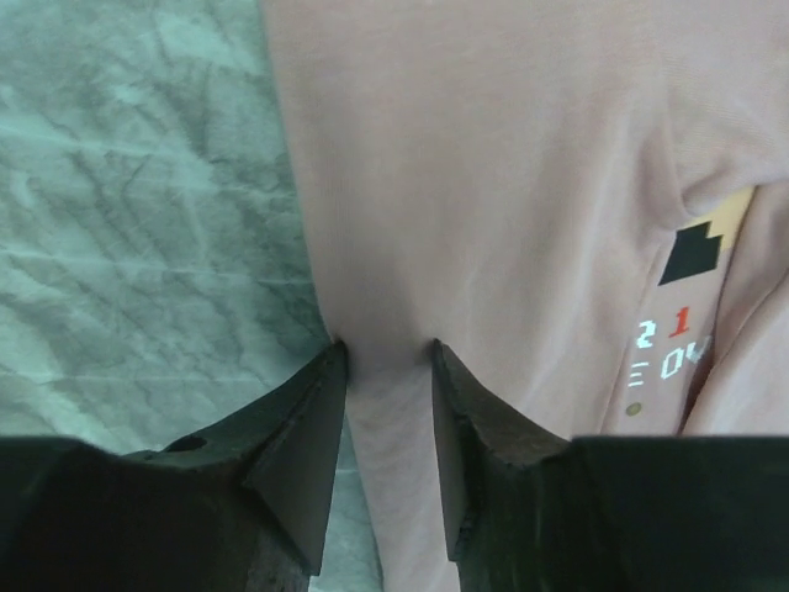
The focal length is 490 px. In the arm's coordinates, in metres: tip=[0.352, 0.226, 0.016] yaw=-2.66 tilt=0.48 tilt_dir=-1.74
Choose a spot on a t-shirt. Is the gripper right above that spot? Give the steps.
T-shirt: at (515, 167)
Where the gripper would land: (386, 353)
Gap right in the picture ≈ 0.038 m
Gap up in the picture ≈ 0.055 m
Picture right, in the arm's axes = (cos(yaw), sin(yaw)) = (cos(-2.66), sin(-2.66)) = (-0.886, -0.463)
Picture up, in the arm's axes = (-sin(yaw), cos(yaw)) = (0.463, -0.886)
Move = gap right × picture right + gap up × picture up = 0.038 × (-0.886, -0.463) + 0.055 × (0.463, -0.886) = (-0.008, -0.066) m
Goal = tip + move = (0.352, 0.226) + (-0.008, -0.066) = (0.344, 0.160) m
Distance to move = √((-0.008)² + (-0.066)²) = 0.066 m
Lined up (within 0.02 m)? 0.066 ≥ 0.02, so no
